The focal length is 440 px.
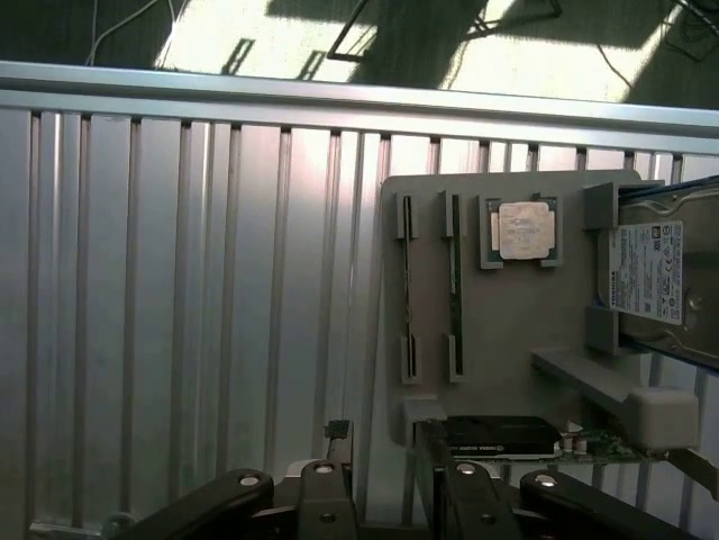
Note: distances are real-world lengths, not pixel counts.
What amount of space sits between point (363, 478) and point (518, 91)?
112.6 cm

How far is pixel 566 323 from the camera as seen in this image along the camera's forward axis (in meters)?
0.36

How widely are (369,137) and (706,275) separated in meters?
0.24

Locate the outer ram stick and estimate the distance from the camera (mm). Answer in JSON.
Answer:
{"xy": [407, 282], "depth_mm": 350}

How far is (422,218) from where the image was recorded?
35.1 centimetres

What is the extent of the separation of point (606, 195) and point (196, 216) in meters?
0.32

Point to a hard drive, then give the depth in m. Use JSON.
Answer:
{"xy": [663, 282], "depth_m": 0.273}

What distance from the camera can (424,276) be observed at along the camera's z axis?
0.35 m

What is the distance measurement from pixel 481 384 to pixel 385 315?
0.313 feet

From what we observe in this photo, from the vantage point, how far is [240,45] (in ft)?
3.82

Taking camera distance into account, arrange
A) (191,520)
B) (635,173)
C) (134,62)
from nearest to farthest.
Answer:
1. (191,520)
2. (635,173)
3. (134,62)

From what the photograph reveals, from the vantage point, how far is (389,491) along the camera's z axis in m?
0.37

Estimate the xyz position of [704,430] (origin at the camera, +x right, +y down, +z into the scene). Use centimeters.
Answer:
(29.4, 13.1, 37.1)

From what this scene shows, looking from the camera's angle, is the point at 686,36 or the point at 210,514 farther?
the point at 686,36

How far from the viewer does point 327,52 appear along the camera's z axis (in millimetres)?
1163

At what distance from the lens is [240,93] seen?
35.0 cm

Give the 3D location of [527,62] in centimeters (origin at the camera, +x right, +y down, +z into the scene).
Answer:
(45.3, -57.0, 117.3)

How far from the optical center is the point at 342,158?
1.169ft

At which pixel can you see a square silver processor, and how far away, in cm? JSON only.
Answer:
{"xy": [525, 231], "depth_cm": 33.8}

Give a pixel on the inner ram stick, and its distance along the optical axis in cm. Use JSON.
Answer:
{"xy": [455, 282], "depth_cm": 33.8}

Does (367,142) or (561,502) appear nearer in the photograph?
(561,502)
